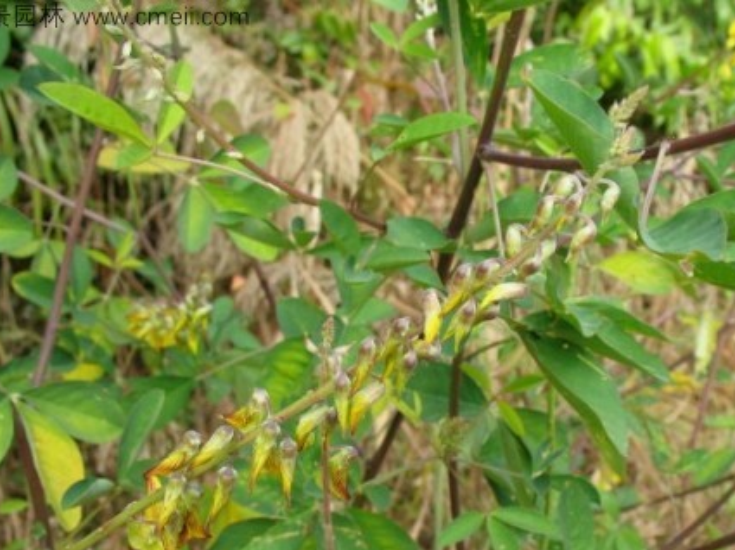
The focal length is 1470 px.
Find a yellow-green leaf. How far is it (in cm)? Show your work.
Position in the image: (54, 462)
Edges: (37, 410), (75, 526)
Size in the image = √((75 - 37)² + (526 - 410)²) = 122 px
Actual size ≈ 5.2 cm
Depth = focal length · actual size / size in the image = 1470 · 5.2 / 122 = 62.7 cm
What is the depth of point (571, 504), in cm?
63.1
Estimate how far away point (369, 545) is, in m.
0.627
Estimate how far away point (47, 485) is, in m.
0.619
